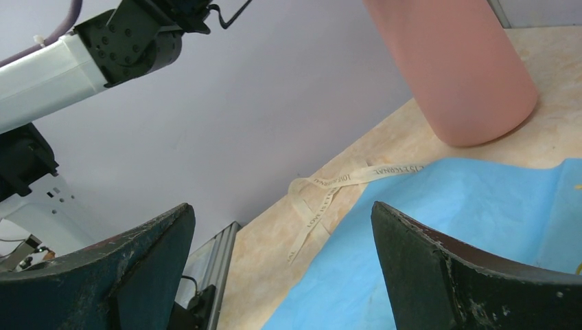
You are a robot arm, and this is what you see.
how far is the spot at x=306, y=306 from the spot at x=284, y=295 in real life
a) 60 mm b) 125 mm
Answer:
a)
The spot at x=260, y=196 or the spot at x=532, y=22, farther from camera?
a) the spot at x=260, y=196 b) the spot at x=532, y=22
Answer:
a)
Who's closer to the camera, the spot at x=484, y=267 or the spot at x=306, y=306?
a) the spot at x=306, y=306 b) the spot at x=484, y=267
Answer:
b)
